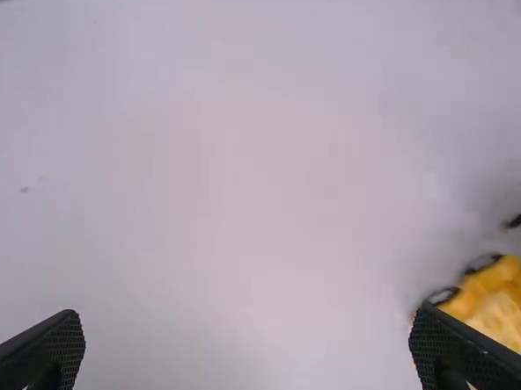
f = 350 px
Question: find the forward offset of the car at x=495, y=309 from the fingertips along the tool axis
Give it in mm. No need to be exact.
Answer: 90 mm

Question: Side offset from my fingertips to the car at x=495, y=309? Give it in mm. No need to be exact.
Answer: 153 mm right

